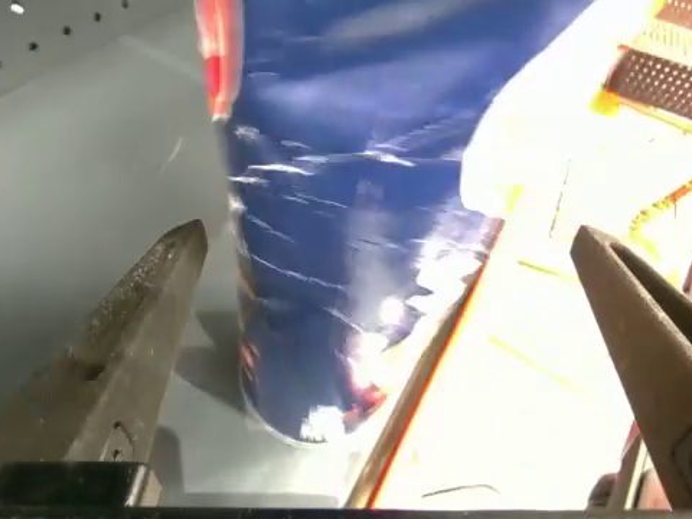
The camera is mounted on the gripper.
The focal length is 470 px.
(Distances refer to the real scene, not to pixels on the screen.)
The spot at pixel (12, 482) lies at a distance from the spot at pixel (113, 28) of about 35 centimeters.
Between the spot at pixel (130, 339) and the spot at pixel (154, 123), the distance is 22 centimeters.
The photo places the spot at pixel (656, 414) at a depth of 9 centimeters.
Comparing the spot at pixel (130, 339) with the spot at pixel (154, 123), the nearer to the camera is the spot at pixel (130, 339).
Straight-line distance, the spot at pixel (656, 414) to the spot at pixel (436, 351): 13 centimeters.
